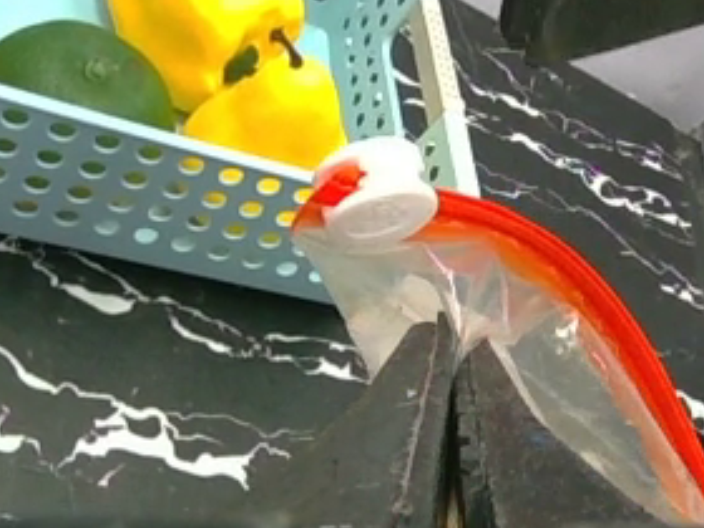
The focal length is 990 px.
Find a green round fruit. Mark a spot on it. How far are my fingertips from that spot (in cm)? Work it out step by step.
Where the fingertips would meet: at (450, 358), depth ≈ 14.9 cm
Green round fruit: at (79, 71), depth ≈ 35.6 cm
Forward = object depth - fingertip depth = 35.6 - 14.9 = 20.7 cm
Right of the fingertips ≈ -13.7 cm
Down from the fingertips ≈ -7.7 cm
Distance = sqrt(forward^2 + right^2 + down^2) = sqrt(20.7^2 + (-13.7)^2 + (-7.7)^2) = 26.0 cm
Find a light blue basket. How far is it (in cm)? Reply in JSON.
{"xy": [54, 164], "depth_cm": 33.3}
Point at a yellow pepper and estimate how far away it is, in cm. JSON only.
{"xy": [204, 1], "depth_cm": 41.7}
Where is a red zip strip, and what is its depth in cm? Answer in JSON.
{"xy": [622, 323], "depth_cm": 16.8}
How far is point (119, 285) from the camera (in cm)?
38.5
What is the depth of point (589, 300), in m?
0.165
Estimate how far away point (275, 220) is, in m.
0.373
